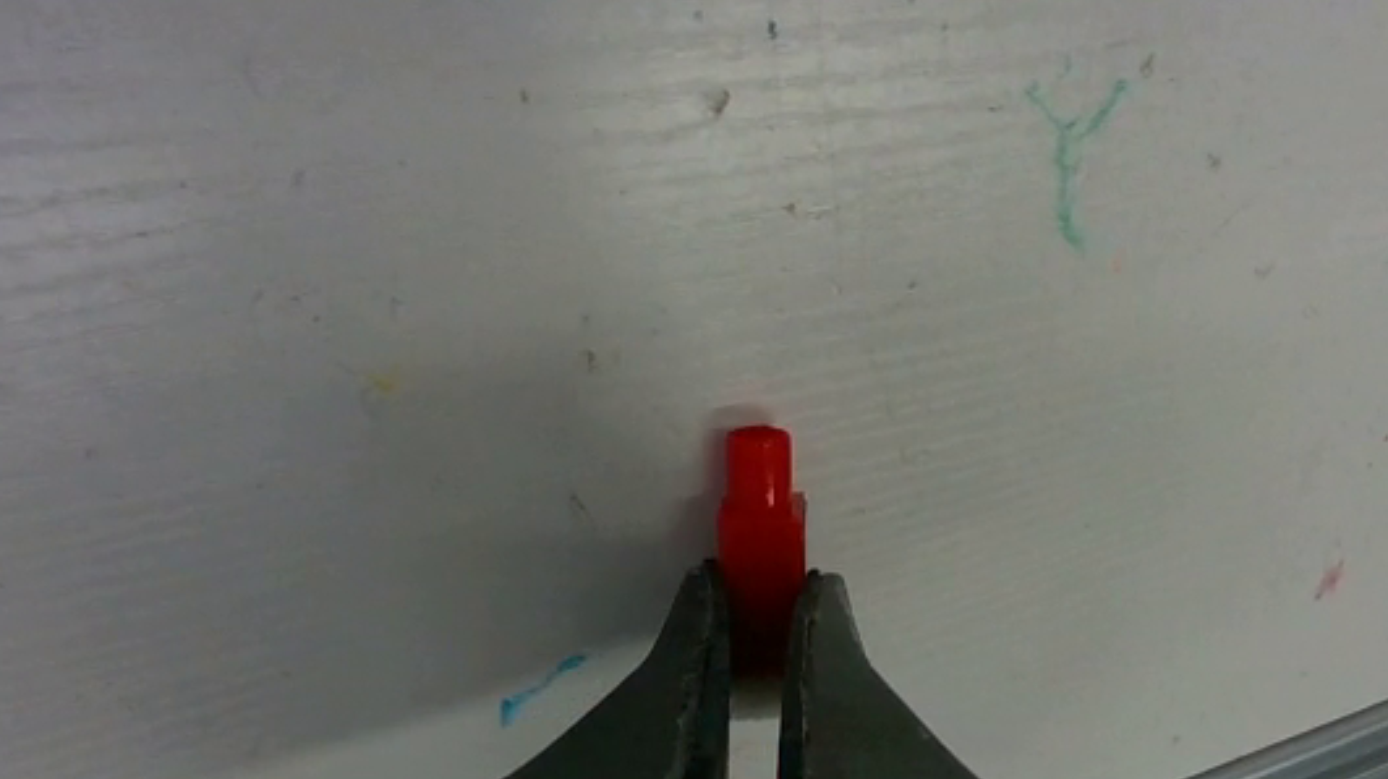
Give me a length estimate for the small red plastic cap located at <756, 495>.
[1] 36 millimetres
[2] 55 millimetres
1
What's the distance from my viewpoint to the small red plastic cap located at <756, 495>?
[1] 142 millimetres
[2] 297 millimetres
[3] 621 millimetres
1
